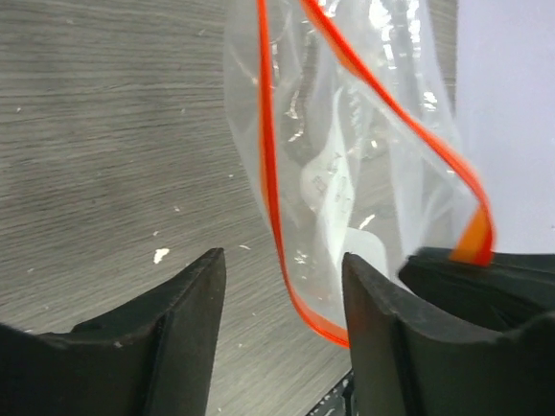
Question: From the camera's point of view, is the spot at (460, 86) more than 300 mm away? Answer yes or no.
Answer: Yes

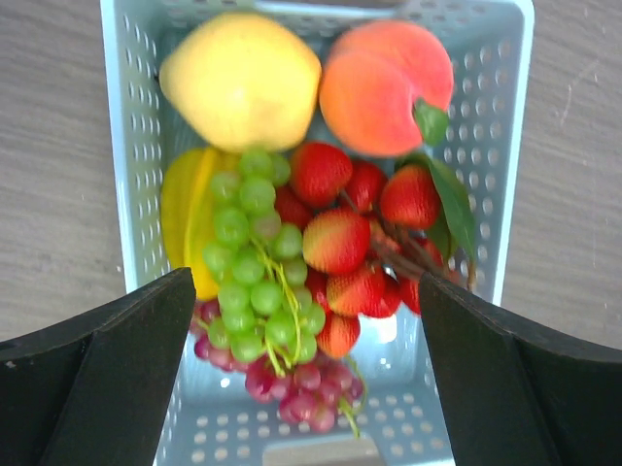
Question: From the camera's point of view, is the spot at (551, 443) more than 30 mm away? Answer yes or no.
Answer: Yes

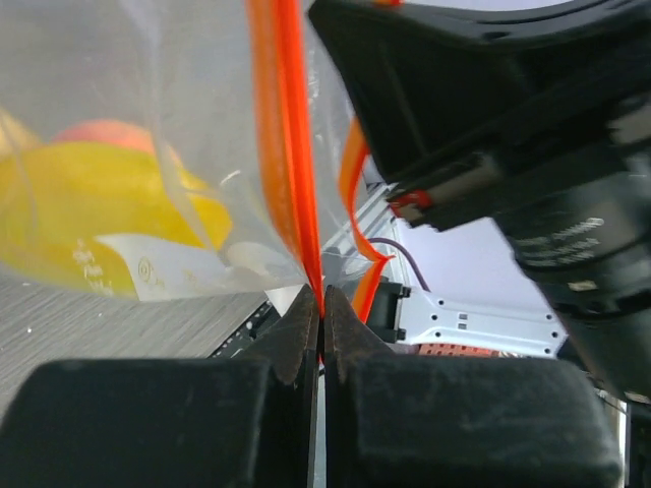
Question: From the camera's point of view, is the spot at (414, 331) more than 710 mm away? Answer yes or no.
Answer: No

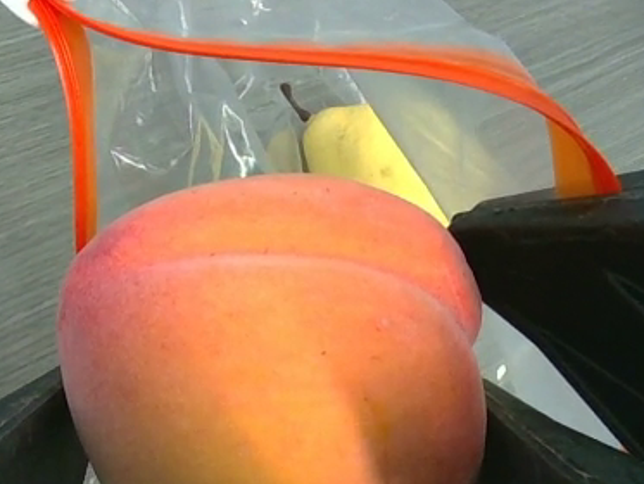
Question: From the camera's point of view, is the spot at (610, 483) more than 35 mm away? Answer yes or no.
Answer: Yes

